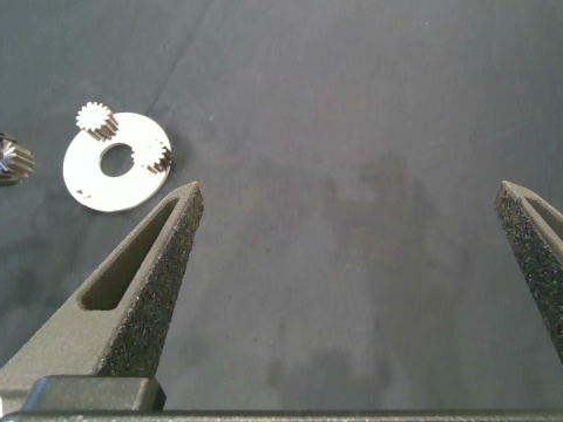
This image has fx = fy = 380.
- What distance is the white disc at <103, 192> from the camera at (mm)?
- 482 millimetres
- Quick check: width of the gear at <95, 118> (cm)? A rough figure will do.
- 5 centimetres
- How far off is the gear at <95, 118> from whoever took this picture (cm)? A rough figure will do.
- 48 centimetres
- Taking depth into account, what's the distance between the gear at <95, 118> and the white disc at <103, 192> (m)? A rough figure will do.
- 0.09 metres
